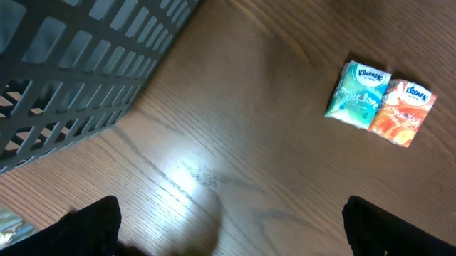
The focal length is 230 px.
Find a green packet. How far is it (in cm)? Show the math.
Position in the image: (355, 104)
Opposite edges: (347, 123), (368, 66)
Apparent size = √((368 - 347)² + (123 - 66)²) = 61 px
Actual size ≈ 7.3 cm
Distance = focal length × actual size / apparent size = 230 × 7.3 / 61 = 27.5 cm
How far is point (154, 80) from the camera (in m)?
0.327
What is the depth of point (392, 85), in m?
0.282
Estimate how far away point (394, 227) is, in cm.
6.7
